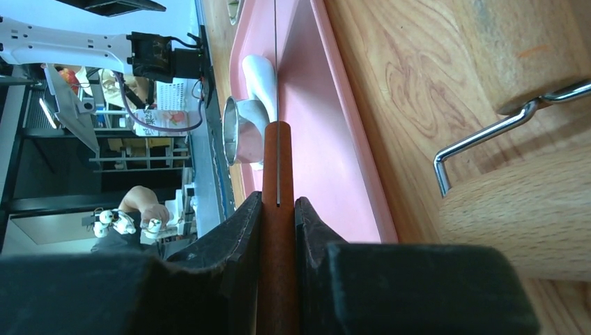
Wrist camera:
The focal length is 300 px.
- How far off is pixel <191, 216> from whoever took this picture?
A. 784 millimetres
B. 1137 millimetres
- B
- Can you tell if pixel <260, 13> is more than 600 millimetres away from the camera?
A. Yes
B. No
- B
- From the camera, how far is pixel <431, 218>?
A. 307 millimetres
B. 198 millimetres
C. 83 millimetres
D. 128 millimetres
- D
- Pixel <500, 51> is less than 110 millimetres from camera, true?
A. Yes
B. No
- A
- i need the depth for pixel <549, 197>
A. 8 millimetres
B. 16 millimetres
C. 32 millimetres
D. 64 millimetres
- D
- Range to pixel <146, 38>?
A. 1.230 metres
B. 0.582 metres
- B
